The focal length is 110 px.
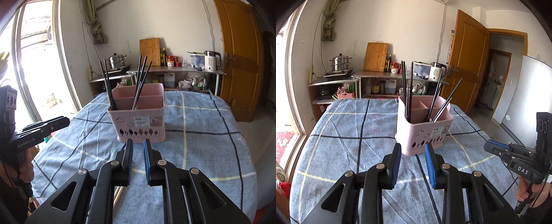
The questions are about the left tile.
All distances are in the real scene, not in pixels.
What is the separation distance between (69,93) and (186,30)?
1.862m

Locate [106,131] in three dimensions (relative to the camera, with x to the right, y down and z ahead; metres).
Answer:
(-0.109, 0.056, 0.363)

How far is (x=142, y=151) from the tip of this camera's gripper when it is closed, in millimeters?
153

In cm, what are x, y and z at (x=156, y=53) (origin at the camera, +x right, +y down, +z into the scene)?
(26.9, -88.9, 129.8)

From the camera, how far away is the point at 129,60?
154.7 centimetres

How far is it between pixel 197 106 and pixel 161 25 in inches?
55.85

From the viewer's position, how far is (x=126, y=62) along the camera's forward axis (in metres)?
1.566

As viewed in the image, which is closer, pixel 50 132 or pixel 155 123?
pixel 50 132

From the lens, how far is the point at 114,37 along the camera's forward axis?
1357 millimetres

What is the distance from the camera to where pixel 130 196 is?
0.565 feet

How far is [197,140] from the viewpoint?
0.859ft

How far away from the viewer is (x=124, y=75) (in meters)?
1.234

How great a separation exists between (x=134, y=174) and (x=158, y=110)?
0.158 metres

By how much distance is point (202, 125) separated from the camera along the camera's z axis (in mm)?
305

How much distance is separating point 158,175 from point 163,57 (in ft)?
5.134

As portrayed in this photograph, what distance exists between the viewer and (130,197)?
0.170 metres

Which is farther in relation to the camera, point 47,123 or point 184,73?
point 184,73

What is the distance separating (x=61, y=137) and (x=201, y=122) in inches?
22.13

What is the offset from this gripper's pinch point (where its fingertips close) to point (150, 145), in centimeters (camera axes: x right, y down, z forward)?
(1.2, -0.6, -2.5)

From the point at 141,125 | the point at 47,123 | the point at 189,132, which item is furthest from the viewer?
the point at 189,132

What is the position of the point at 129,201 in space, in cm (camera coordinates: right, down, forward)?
(-1.7, 17.3, 16.3)

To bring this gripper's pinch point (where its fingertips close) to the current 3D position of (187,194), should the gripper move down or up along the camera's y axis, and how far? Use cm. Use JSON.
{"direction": "down", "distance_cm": 1.8}

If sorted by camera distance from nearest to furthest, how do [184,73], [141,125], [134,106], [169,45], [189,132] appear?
[134,106] → [141,125] → [189,132] → [169,45] → [184,73]

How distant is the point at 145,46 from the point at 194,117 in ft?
4.618

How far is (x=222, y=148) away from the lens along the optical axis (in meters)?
0.211

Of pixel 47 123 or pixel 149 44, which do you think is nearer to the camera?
pixel 47 123

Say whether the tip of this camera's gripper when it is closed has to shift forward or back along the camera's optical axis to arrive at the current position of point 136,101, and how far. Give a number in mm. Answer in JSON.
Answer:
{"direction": "forward", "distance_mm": 108}
